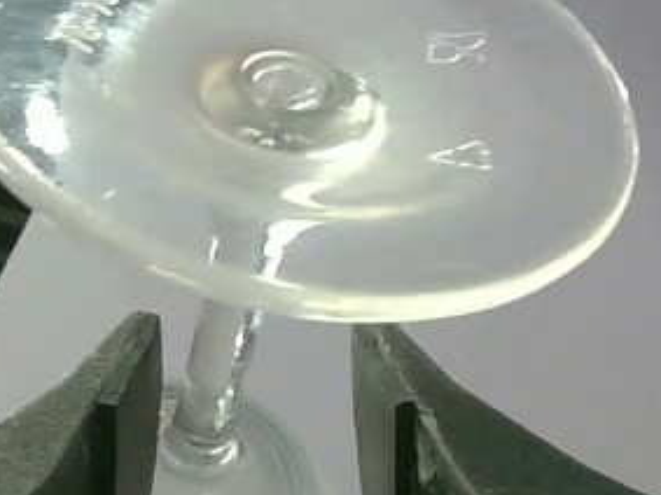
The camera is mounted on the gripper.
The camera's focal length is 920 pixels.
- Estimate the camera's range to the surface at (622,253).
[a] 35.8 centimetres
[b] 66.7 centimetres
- [b] 66.7 centimetres
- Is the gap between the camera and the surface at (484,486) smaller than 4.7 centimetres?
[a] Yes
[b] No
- [b] No
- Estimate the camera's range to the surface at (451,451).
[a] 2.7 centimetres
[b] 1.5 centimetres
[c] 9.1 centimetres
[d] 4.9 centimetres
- [c] 9.1 centimetres
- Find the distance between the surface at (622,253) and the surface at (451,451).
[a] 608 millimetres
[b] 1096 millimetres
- [a] 608 millimetres
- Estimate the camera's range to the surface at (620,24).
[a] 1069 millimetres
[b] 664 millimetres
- [b] 664 millimetres
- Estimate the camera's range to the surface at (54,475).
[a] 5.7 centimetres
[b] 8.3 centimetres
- [b] 8.3 centimetres
